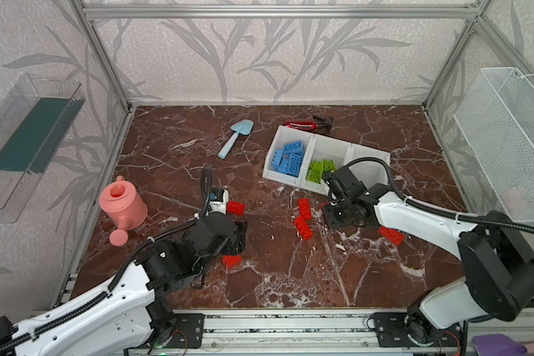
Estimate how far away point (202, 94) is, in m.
1.244
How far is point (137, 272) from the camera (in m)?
0.520
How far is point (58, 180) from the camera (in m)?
0.886
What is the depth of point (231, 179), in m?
1.020
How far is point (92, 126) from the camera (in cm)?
105.9
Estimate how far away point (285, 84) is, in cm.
120.7
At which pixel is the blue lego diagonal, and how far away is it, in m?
(278, 153), 1.045 m
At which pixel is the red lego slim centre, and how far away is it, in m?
(302, 226), 0.894 m
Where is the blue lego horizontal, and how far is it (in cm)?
(297, 146), 104.4 cm
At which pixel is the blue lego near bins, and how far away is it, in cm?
(292, 158), 101.6 cm
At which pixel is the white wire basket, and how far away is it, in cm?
(516, 163), 81.5 cm
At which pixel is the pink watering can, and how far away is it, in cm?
(121, 198), 85.0 cm
